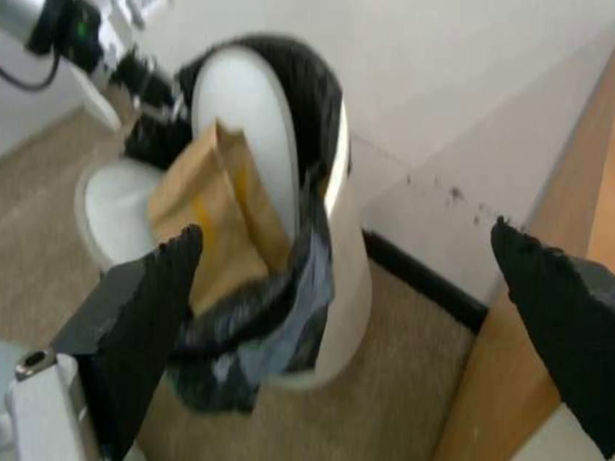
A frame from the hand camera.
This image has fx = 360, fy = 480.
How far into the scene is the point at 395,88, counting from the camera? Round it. 54 cm
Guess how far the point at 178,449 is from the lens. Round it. 59 cm
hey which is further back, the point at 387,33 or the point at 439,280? the point at 439,280
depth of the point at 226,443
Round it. 59 cm
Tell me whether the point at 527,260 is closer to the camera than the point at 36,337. yes
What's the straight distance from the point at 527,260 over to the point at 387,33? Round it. 46 cm
